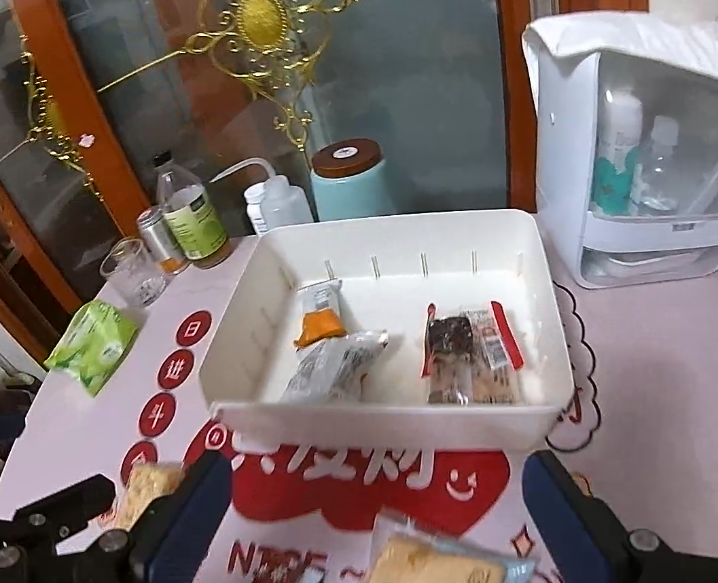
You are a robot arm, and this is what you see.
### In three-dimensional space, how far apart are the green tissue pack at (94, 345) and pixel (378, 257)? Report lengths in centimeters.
42.7

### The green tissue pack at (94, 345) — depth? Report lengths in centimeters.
51.8

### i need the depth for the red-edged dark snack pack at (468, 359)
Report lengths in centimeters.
35.9

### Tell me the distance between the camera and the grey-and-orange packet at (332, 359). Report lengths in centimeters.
37.5

